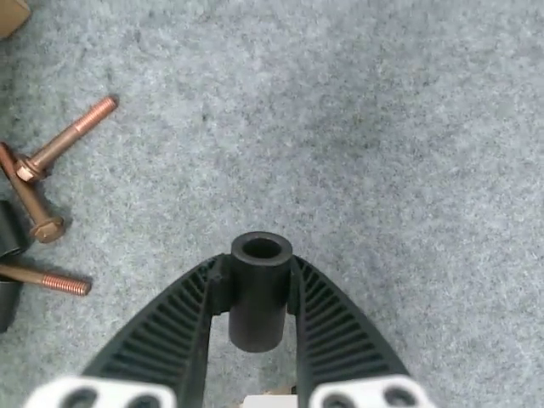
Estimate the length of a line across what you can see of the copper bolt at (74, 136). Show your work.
True size ~ 7.3 cm
Edge pixels: (19, 176), (115, 107)
Apparent size = sqrt((115 - 19)**2 + (176 - 107)**2) = 118 px
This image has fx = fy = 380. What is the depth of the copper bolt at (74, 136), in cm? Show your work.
Depth = focal length * true size / apparent size = 380 * 7.3 / 118 = 23.5 cm
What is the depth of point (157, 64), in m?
0.258
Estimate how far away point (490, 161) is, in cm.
24.9
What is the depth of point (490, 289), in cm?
24.5
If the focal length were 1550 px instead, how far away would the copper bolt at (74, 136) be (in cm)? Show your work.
Depth = focal length * true size / apparent size = 1550 * 7.3 / 118 = 95.9 cm
